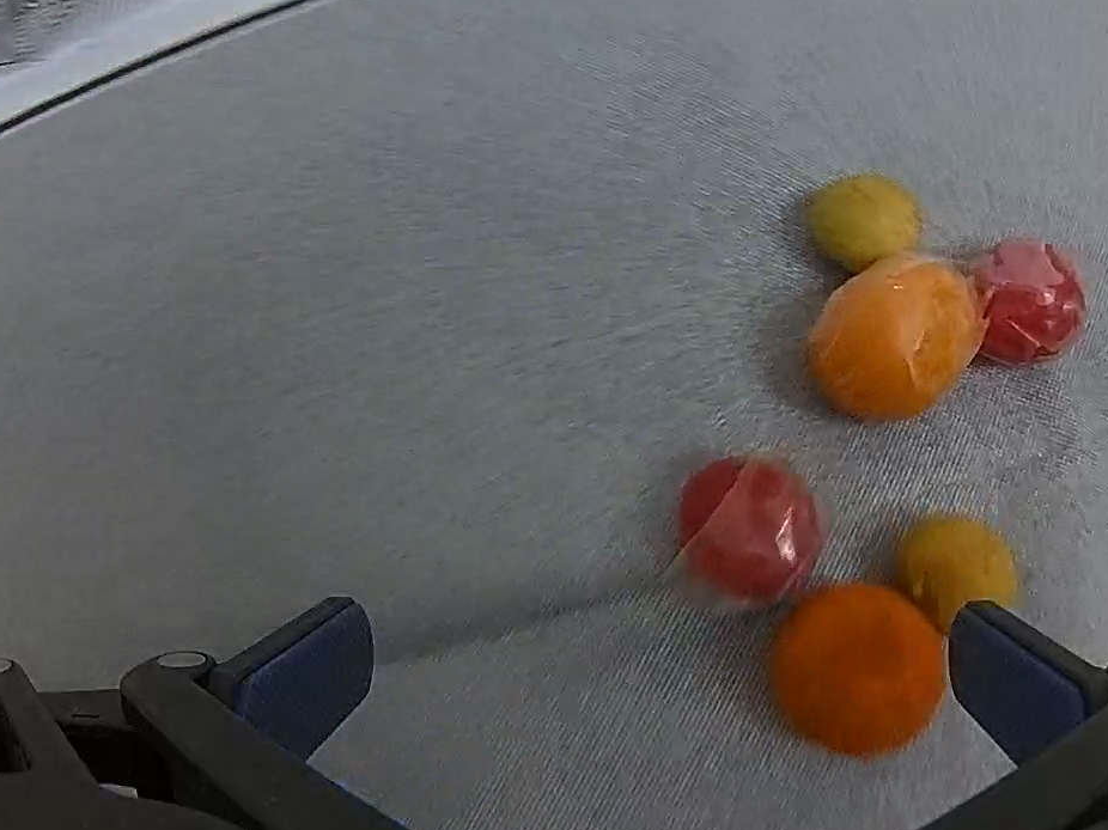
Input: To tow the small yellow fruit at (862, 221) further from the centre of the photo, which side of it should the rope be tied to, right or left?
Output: right
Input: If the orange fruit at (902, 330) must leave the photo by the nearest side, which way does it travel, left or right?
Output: right
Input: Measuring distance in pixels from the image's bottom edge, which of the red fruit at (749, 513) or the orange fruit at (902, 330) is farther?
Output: the orange fruit
